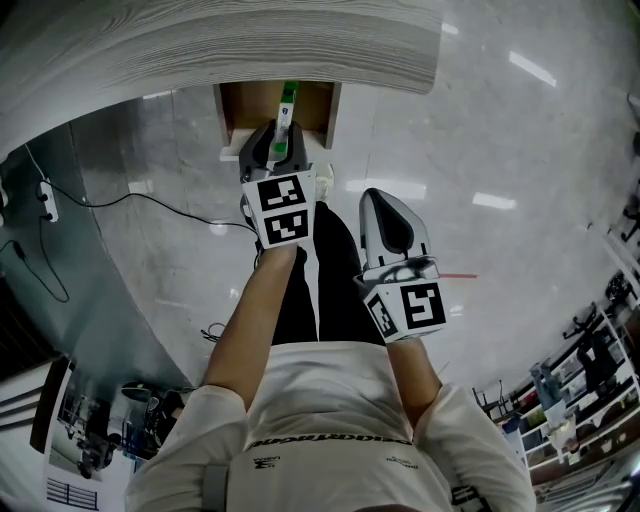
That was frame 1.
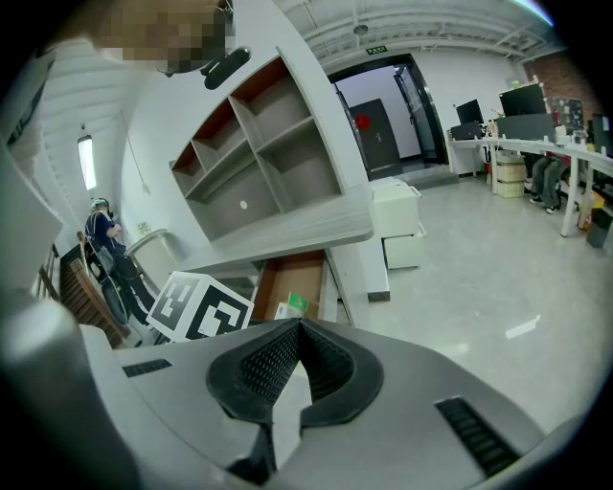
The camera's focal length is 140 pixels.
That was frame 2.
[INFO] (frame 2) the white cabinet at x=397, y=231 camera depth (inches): 32.0
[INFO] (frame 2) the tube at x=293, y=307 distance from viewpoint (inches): 10.6
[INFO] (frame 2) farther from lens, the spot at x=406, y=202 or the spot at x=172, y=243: spot at x=172, y=243
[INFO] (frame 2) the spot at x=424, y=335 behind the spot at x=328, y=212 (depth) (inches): 6.9
